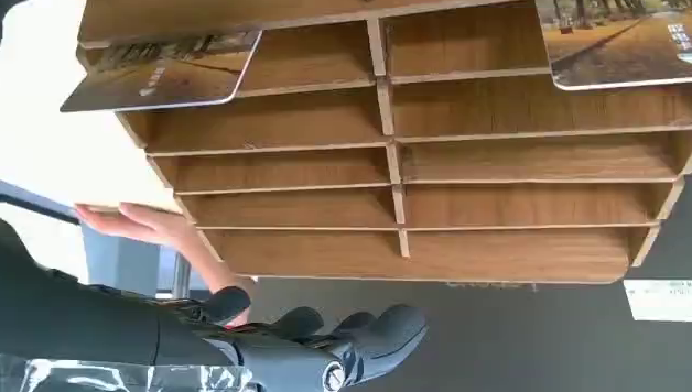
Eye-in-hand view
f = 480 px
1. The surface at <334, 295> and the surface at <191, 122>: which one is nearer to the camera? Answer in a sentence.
The surface at <191, 122> is the nearer one.
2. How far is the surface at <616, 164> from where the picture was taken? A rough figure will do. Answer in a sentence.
It's 17 centimetres away.
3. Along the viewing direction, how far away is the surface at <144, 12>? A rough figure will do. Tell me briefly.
Roughly 15 centimetres.
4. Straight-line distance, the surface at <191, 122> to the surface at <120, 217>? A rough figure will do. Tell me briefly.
Close to 52 centimetres.
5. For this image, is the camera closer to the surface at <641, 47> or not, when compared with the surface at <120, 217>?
Yes.
